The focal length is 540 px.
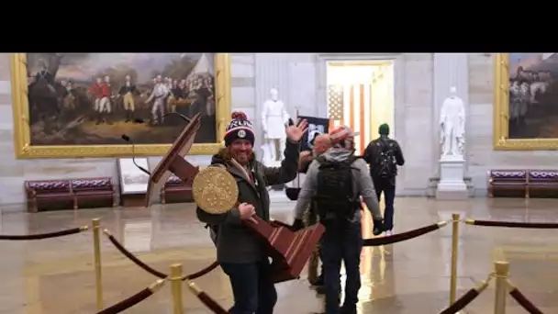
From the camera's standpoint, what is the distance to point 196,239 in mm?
9469

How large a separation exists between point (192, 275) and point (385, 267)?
2.98m

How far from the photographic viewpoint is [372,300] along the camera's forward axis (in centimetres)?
577

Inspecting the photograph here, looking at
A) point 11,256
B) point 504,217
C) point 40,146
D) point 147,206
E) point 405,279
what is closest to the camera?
point 147,206

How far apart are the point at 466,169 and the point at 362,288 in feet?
32.5

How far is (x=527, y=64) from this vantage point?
14.9 m

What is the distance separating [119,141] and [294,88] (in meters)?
4.92

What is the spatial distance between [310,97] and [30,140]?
743cm

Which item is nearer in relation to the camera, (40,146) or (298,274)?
(298,274)

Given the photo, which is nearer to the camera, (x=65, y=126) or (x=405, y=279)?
(x=405, y=279)

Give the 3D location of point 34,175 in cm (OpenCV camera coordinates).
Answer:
(-630, 48, 1404)

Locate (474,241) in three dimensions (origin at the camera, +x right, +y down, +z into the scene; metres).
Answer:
(3.07, 1.34, 8.59)

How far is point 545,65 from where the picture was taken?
1488 cm

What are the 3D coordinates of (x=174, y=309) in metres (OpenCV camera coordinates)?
(-0.63, 0.93, 3.31)

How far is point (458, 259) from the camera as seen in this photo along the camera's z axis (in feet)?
24.7

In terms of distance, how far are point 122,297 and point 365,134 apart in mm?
13255

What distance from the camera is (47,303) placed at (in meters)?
5.98

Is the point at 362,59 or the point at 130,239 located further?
the point at 362,59

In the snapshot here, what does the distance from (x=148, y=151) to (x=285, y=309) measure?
993 centimetres

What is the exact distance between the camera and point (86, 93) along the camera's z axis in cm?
1446

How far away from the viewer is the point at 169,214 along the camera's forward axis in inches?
490

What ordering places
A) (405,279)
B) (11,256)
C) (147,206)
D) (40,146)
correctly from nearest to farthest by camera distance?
(147,206), (405,279), (11,256), (40,146)

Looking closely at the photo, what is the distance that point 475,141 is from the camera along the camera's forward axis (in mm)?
15102
